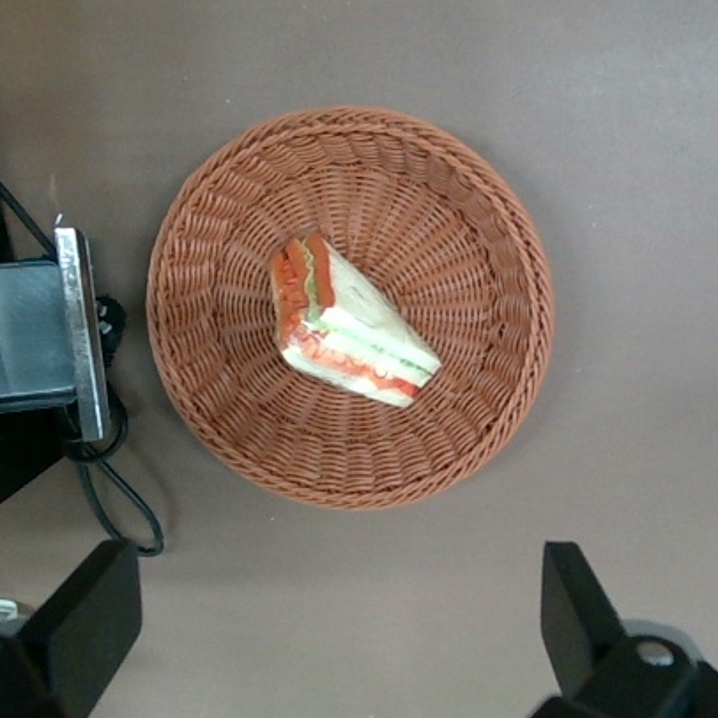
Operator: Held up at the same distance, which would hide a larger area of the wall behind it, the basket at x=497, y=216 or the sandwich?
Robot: the basket
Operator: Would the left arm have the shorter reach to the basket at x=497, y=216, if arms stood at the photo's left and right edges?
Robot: no
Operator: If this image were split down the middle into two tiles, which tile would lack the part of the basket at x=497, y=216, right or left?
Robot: left
